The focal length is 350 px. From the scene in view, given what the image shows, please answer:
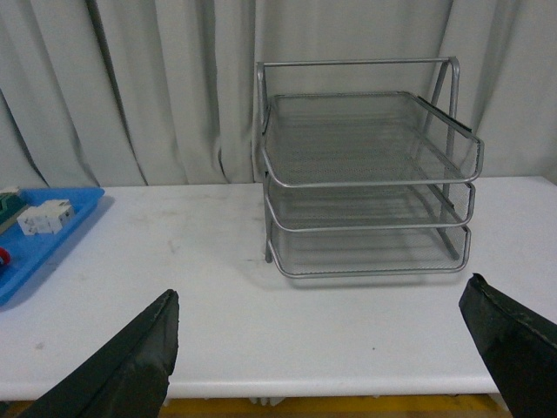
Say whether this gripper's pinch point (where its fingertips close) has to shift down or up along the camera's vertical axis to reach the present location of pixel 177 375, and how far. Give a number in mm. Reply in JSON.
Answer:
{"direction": "down", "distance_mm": 154}

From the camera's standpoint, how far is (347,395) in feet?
1.195

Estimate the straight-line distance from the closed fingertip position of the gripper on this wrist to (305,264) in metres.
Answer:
0.432

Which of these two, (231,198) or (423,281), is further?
(231,198)

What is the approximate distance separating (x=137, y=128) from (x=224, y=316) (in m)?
0.424

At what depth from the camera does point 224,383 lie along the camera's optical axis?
36.5 cm

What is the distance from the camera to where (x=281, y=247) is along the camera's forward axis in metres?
0.555

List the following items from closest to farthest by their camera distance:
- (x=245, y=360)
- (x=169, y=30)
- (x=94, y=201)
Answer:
(x=245, y=360)
(x=169, y=30)
(x=94, y=201)

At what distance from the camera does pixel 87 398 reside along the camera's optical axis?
2.44 inches

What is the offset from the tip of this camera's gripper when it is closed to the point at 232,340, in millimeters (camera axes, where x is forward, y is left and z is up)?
(311, 63, -129)

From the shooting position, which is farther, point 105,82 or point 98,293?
point 105,82

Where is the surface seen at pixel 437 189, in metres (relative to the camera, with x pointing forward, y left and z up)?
(0.519, -0.238, 0.036)

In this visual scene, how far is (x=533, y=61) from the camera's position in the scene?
23.25 inches

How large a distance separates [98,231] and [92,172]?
0.573 ft

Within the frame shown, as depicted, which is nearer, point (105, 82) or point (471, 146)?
point (471, 146)

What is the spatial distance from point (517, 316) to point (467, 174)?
37.8cm

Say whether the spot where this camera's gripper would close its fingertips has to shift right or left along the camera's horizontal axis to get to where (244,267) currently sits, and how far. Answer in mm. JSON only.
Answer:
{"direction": "left", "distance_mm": 59}

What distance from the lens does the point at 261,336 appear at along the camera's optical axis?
16.37 inches

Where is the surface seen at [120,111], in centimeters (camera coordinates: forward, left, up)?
(66.7, 30.7, 19.7)

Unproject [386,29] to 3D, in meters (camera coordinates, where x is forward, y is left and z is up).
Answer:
(0.586, -0.184, 0.314)

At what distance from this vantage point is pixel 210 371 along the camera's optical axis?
0.377 m

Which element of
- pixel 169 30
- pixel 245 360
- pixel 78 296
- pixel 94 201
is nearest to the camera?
pixel 245 360

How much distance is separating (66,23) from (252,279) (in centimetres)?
51.6

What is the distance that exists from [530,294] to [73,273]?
0.657 metres

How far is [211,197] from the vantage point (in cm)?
71.6

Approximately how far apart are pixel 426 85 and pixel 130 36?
53.2 centimetres

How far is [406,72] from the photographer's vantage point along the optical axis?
624 mm
